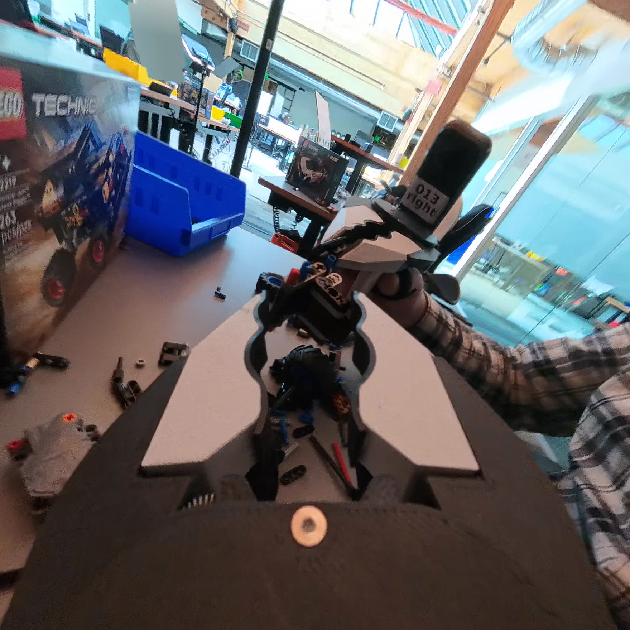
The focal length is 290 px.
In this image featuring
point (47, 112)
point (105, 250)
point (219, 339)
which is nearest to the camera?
point (219, 339)

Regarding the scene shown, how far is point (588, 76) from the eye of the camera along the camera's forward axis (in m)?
3.142

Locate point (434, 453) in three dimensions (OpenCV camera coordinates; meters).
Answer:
(0.027, 0.031, 0.064)

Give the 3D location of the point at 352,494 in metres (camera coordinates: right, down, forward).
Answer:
(0.030, 0.145, 0.227)

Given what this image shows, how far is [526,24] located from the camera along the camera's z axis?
118.03 inches

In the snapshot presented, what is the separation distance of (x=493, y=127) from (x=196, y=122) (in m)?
4.367

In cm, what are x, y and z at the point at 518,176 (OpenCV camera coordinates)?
(278.8, -189.6, 409.0)

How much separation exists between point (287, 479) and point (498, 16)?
444.1 centimetres

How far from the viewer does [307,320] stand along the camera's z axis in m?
0.146

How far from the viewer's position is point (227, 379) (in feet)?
0.272

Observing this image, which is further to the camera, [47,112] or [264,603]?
[47,112]

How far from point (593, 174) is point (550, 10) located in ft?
5.349

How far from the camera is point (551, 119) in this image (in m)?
3.810

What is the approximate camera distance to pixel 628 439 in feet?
0.881

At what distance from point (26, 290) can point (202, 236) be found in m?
0.270

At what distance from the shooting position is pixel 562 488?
305mm

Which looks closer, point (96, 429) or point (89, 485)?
point (89, 485)

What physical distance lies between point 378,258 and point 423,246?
3.14 inches

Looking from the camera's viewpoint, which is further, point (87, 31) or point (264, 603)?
point (87, 31)

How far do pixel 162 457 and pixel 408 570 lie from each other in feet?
0.171

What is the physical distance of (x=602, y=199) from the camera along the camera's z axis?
3220 mm

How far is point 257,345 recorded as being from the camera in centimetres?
10.0

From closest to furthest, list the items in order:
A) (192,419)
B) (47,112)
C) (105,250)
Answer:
(192,419)
(47,112)
(105,250)
